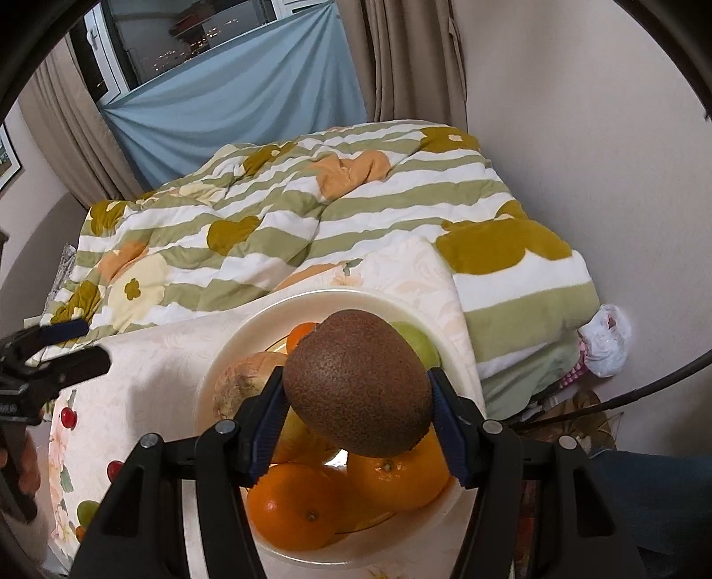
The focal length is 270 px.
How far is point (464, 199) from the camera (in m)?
0.57
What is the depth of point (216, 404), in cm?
14.3
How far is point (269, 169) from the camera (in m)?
0.84
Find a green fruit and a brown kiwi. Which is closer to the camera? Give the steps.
Green fruit: pixel (428, 354), depth ≈ 15.3 cm
Brown kiwi: pixel (357, 382), depth ≈ 8.8 cm
Compare the depths: 8.8 < 15.3
Closer: brown kiwi
